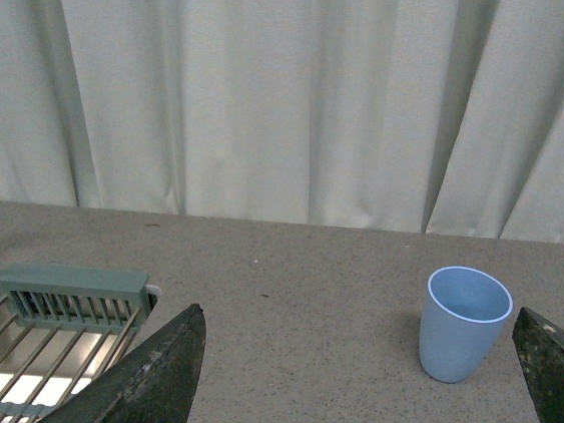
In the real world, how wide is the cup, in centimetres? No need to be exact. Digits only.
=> 7
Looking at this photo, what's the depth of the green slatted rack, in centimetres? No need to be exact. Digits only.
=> 50
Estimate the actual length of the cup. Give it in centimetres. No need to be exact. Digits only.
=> 12
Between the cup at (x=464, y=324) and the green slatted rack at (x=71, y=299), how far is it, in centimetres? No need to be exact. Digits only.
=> 47
